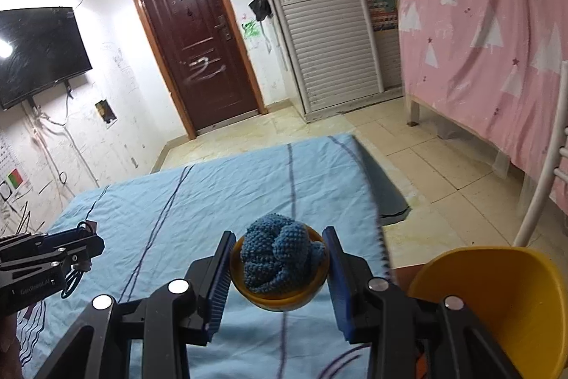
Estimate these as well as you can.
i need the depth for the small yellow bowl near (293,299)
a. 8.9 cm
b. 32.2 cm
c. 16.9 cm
a
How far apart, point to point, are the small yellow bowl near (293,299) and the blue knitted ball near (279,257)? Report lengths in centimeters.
1.7 cm
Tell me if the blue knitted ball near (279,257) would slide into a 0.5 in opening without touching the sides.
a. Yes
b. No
b
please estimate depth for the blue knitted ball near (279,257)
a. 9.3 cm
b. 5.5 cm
a
